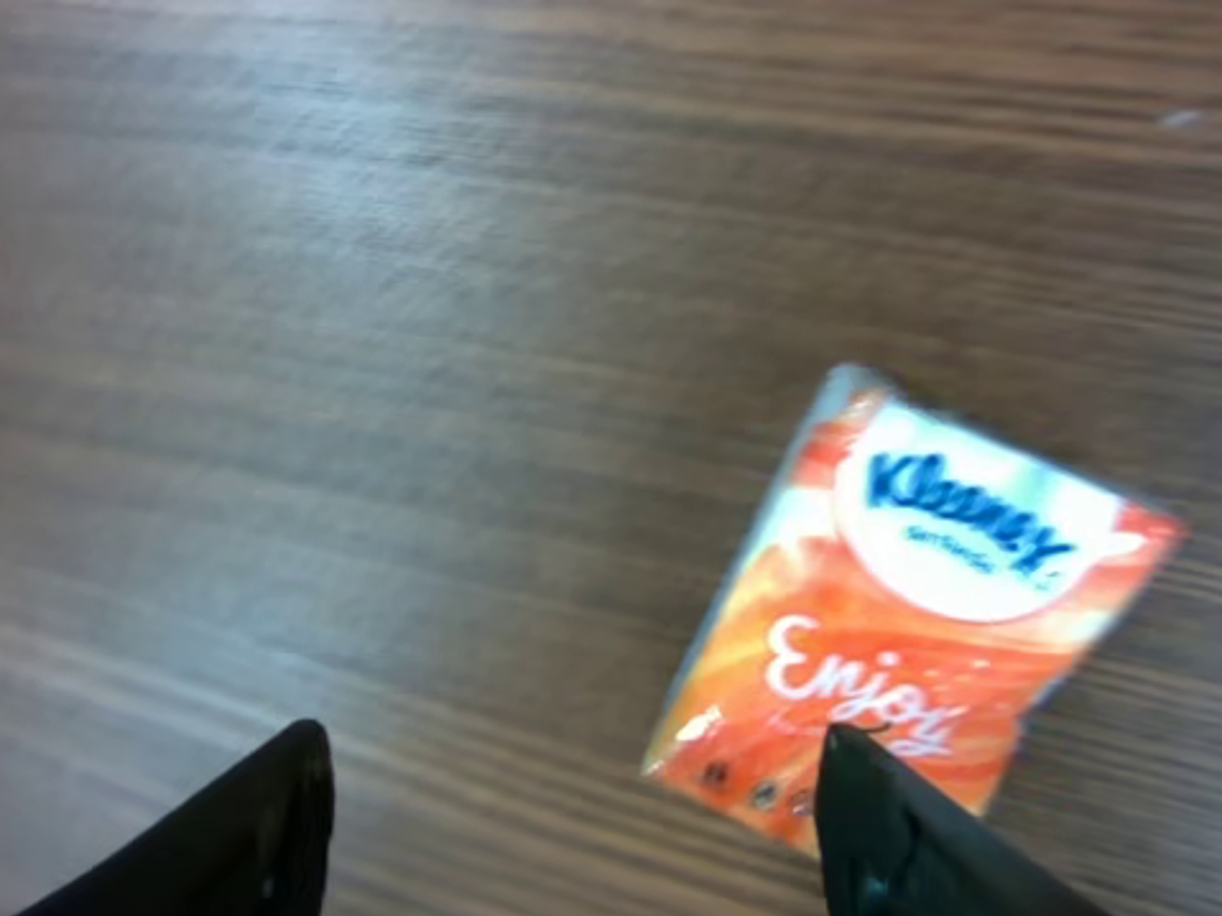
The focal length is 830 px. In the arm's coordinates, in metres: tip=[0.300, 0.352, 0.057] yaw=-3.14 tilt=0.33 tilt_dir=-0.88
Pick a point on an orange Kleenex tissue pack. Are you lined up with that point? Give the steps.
Orange Kleenex tissue pack: pixel (919, 608)
Where the gripper would land: (649, 582)
Offset right in the image ~ 0.043 m
Offset up in the image ~ 0.010 m (measured in the arm's xy plane; from this camera angle, the point appears below the landing spot)
Image right, in the arm's axes = (cos(yaw), sin(yaw)) = (cos(-3.14), sin(-3.14)) = (-1.000, -0.002)
Image up, in the arm's axes = (-sin(yaw), cos(yaw)) = (0.002, -1.000)
Move = offset right * image right + offset up * image up = 0.043 * (-1.000, -0.002) + 0.010 * (0.002, -1.000) = (-0.043, -0.010) m
Goal = tip + move = (0.300, 0.352) + (-0.043, -0.010) = (0.257, 0.342) m
Distance to move = sqrt((-0.043)**2 + (-0.010)**2) = 0.044 m
Lined up (within 0.02 m)? 0.044 >= 0.02, so no
